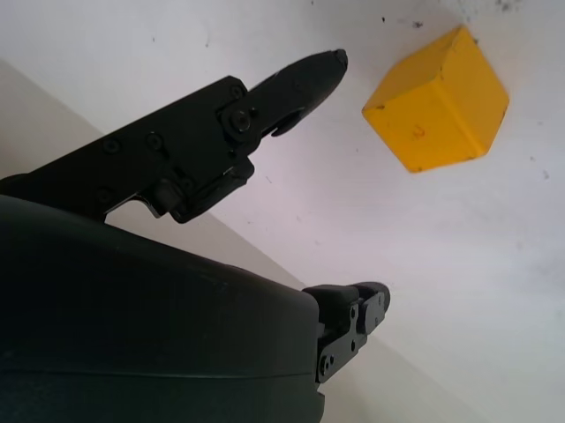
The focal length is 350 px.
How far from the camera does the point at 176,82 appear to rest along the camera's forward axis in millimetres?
362

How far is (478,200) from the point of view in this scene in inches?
9.62

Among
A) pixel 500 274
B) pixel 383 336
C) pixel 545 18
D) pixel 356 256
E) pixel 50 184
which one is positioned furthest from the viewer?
pixel 383 336

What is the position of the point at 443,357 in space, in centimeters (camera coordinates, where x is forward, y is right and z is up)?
(49.6, 22.1, -20.9)

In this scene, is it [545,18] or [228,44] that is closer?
[545,18]

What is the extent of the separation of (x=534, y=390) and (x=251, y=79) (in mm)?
484

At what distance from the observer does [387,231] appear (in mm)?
337

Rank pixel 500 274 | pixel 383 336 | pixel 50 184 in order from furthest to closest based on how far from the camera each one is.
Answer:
pixel 383 336, pixel 500 274, pixel 50 184

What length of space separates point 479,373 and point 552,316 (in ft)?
0.721

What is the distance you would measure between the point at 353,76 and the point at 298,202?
185 mm

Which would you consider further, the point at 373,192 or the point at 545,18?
the point at 373,192

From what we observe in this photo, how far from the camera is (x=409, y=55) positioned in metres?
0.201

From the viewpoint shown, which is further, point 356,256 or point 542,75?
point 356,256

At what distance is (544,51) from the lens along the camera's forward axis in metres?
0.160

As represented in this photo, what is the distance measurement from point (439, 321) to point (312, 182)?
0.771 feet

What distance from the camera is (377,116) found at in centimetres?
18.8

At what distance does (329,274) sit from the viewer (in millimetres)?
493

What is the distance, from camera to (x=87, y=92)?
1.686 feet

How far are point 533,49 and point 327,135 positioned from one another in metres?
0.153

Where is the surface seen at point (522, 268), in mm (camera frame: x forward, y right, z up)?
(269, 181, -44)

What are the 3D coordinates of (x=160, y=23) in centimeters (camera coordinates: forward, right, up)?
(30.7, -11.6, 16.9)

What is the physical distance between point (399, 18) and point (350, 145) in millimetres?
107

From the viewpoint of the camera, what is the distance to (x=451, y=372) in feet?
1.715
